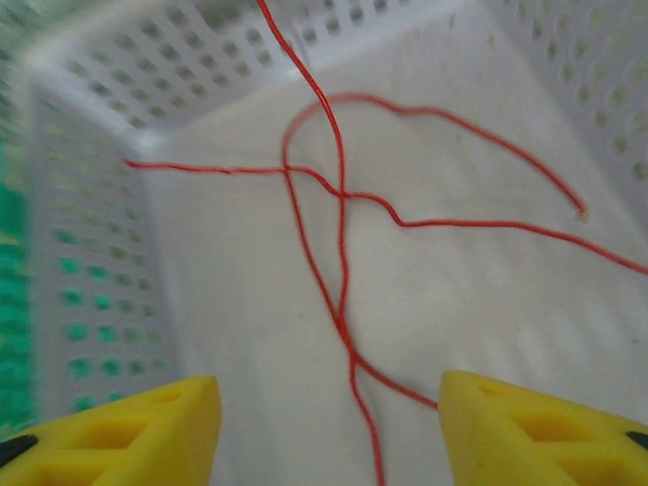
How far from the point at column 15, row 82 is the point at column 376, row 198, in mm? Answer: 185 mm
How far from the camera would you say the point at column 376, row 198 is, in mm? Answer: It's 208 mm away.
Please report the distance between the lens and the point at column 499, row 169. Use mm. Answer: It's roughly 202 mm from the lens.
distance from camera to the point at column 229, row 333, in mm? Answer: The camera is 210 mm from the point at column 229, row 333.
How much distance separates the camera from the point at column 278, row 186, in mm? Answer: About 228 mm.
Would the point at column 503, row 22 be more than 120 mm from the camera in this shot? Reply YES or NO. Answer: YES
